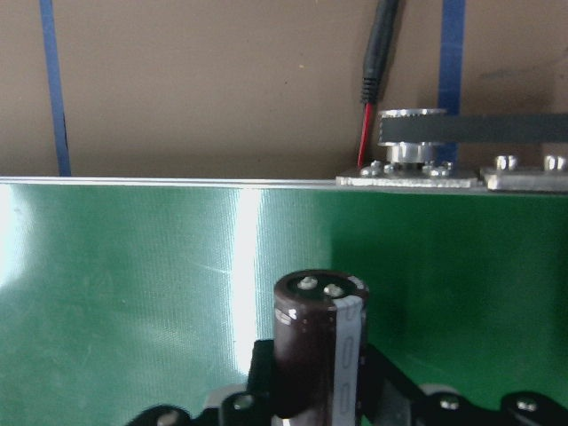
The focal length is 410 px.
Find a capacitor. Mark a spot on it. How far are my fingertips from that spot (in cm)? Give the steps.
Where the fingertips would meet: pixel (317, 364), depth: about 16.0 cm
Capacitor: pixel (320, 337), depth: about 12.2 cm
Ahead = object depth - fingertip depth = 12.2 - 16.0 = -3.8 cm
Right of the fingertips: about -0.1 cm
Down from the fingertips: about -2.2 cm
Straight-line distance = sqrt(ahead^2 + right^2 + down^2) = sqrt((-3.8)^2 + (-0.1)^2 + (-2.2)^2) = 4.4 cm
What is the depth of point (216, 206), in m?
0.174
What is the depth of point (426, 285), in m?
0.153
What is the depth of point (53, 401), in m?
0.228
